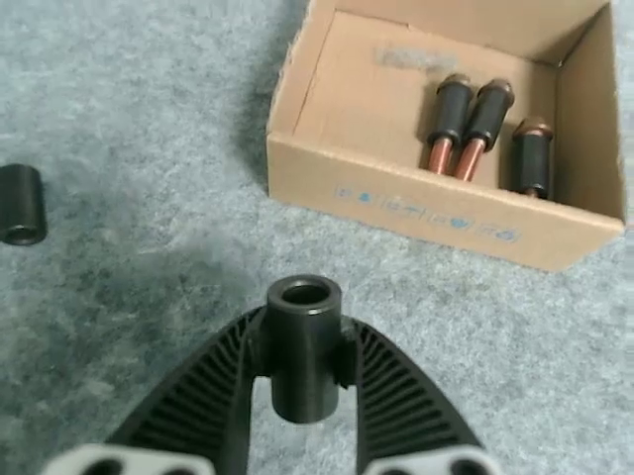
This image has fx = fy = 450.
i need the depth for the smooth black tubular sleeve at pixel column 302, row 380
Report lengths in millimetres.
Roughly 115 mm
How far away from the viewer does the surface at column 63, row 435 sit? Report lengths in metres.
Roughly 0.172 m
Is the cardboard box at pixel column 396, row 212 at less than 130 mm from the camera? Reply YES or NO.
NO
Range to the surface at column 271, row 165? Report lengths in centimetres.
Roughly 19.8 cm
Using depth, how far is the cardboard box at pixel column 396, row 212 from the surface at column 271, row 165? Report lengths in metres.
Roughly 0.062 m
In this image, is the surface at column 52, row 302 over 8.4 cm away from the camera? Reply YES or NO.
YES
